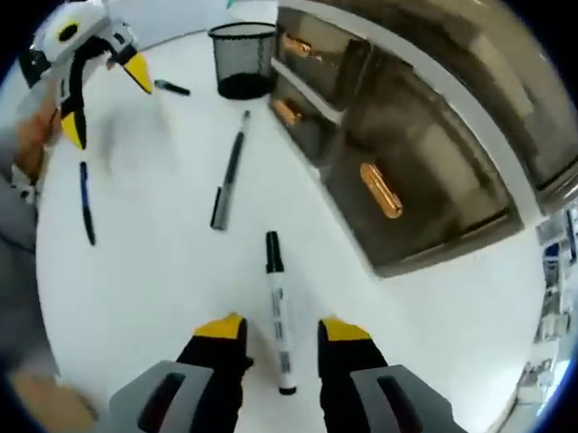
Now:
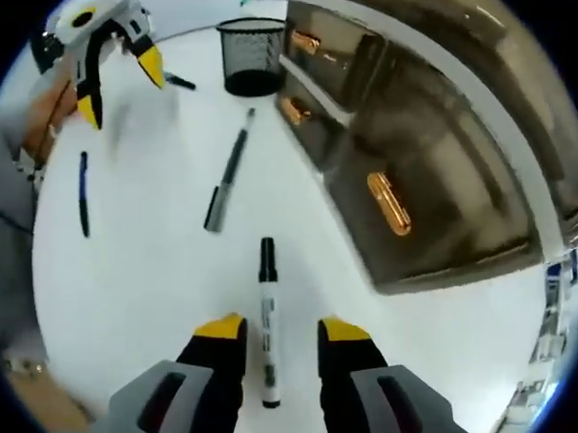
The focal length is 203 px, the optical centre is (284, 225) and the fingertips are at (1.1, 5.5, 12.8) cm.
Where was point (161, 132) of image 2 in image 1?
[157, 139]
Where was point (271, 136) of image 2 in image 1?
[267, 137]
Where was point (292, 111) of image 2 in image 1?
[286, 111]
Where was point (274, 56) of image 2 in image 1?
[265, 60]
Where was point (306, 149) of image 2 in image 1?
[301, 147]
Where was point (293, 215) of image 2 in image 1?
[293, 209]
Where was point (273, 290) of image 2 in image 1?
[280, 279]
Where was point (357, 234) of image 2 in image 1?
[354, 222]
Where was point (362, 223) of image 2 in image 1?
[358, 212]
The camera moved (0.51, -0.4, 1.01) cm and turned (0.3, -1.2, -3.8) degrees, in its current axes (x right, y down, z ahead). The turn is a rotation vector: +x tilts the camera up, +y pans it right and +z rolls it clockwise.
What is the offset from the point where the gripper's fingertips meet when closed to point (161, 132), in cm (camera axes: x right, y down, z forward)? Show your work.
In image 1: (157, 139)
Lens distortion: too large to triangulate
Depth ≈ 18.5 cm
Right of the camera ≈ -14.3 cm
Down from the camera ≈ -10.9 cm
Offset = (right, down, depth) - fingertips = (-14.3, -10.9, 18.5) - (1.1, 5.5, 12.8) = (-15.4, -16.4, 5.7) cm
Between the fingers? no
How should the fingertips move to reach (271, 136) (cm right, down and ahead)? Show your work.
In image 1: (267, 137)
Lens distortion: small
With the camera's turn undone = (267, 137) rotated by (-0.3, 1.2, 3.8) degrees = (277, 138)
Disparity in x = 277 - 271 = 6 px, too small to triangulate
Depth ≈ 19.5 cm
Right of the camera ≈ -1.4 cm
Down from the camera ≈ -9.2 cm
Offset = (right, down, depth) - fingertips = (-1.4, -9.2, 19.5) - (1.1, 5.5, 12.8) = (-2.5, -14.7, 6.7) cm
Between the fingers? no
